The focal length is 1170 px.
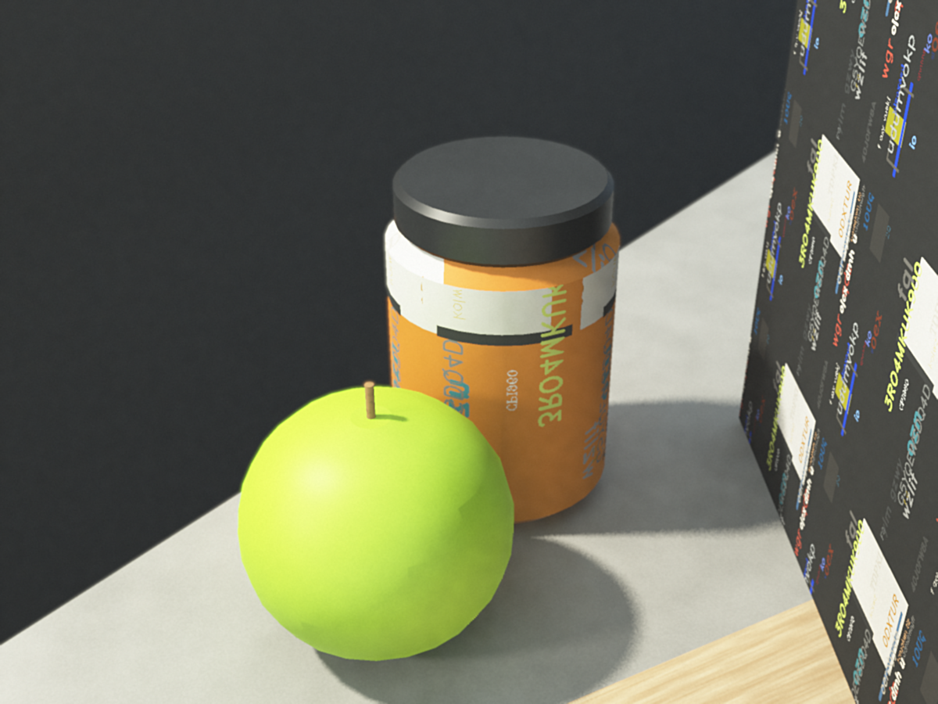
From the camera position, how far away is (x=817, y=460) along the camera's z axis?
0.341 meters

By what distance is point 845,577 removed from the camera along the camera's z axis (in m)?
0.320

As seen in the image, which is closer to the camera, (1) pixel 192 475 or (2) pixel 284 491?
(2) pixel 284 491

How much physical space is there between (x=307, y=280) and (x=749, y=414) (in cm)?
38.8

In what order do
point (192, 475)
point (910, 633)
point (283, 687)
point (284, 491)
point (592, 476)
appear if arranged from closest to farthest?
1. point (910, 633)
2. point (284, 491)
3. point (283, 687)
4. point (592, 476)
5. point (192, 475)

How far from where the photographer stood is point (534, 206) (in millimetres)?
329

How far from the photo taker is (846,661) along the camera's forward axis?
1.050 ft

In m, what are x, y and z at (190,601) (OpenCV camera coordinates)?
(-0.084, 0.075, 0.350)

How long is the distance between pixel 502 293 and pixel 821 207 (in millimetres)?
94

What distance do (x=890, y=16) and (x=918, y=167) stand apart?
0.133 feet

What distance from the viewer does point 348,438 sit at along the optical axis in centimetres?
30.2

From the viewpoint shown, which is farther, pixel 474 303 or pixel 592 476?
pixel 592 476

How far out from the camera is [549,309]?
0.333 metres

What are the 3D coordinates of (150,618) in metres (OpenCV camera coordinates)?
(-0.094, 0.078, 0.344)

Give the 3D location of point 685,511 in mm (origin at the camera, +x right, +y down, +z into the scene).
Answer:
(71, 52, 385)

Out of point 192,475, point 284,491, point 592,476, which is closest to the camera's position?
point 284,491

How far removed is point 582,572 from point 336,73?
42.7 cm

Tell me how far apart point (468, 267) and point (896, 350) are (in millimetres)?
117

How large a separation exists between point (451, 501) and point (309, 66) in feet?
1.452

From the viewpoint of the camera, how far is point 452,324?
1.106 ft

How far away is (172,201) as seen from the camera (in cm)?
63.4

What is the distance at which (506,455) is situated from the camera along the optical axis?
0.358 metres
